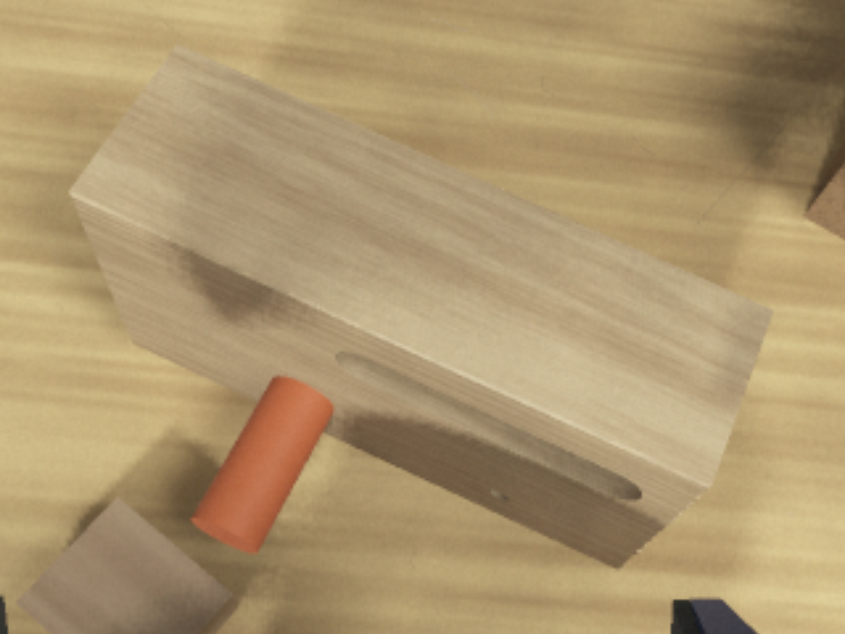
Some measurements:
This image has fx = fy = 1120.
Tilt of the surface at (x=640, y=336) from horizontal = 0 deg
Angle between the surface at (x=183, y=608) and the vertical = 90 deg
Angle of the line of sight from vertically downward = 25 deg
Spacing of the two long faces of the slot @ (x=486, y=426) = 1.2 cm
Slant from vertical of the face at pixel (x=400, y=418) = 0 deg
